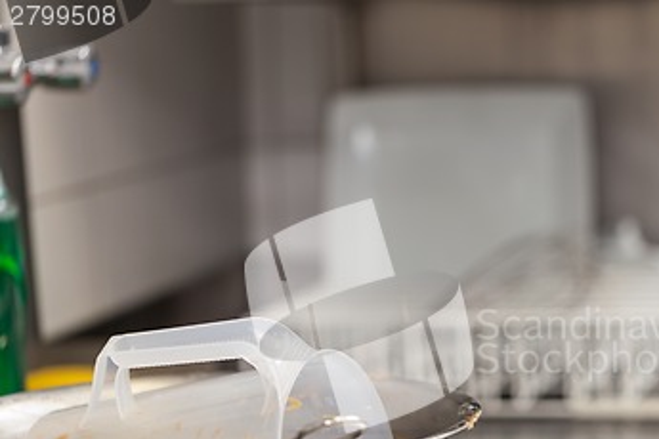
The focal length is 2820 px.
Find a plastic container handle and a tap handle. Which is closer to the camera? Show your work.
Plastic container handle: at (201, 352), depth ≈ 206.8 cm
Tap handle: at (67, 69), depth ≈ 259.4 cm
Comparison: 206.8 < 259.4
Closer to the camera: plastic container handle
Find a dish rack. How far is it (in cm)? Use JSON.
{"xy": [638, 323], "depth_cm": 341.5}
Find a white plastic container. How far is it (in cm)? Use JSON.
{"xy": [209, 403], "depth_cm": 213.4}
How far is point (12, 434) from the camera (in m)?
2.148
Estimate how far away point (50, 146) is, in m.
3.973
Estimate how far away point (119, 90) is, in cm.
429.4
